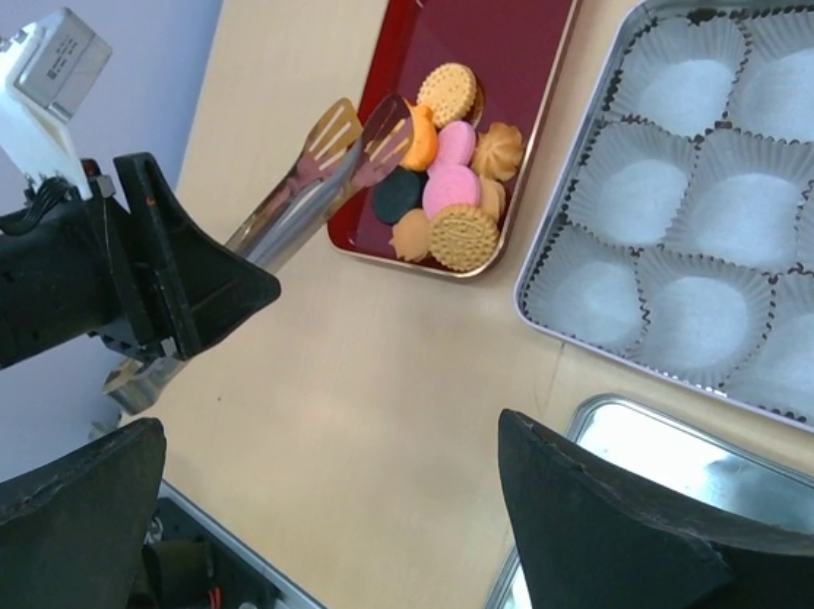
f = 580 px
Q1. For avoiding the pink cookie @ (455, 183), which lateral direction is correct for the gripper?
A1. left

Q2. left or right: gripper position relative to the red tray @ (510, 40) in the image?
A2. left

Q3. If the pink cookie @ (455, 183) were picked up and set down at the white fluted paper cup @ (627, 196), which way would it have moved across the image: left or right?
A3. right

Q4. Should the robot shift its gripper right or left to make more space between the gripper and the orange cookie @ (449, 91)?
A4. left

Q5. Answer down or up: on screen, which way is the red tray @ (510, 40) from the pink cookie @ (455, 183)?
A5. up

